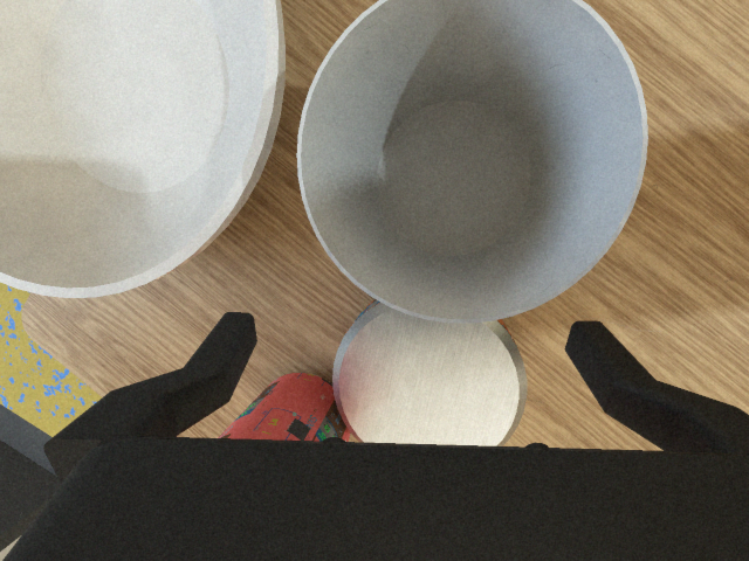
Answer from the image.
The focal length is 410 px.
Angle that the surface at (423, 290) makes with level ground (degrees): 86
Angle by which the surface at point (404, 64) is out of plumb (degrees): 4
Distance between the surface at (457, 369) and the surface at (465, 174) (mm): 88
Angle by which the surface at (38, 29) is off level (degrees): 32
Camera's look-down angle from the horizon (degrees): 76
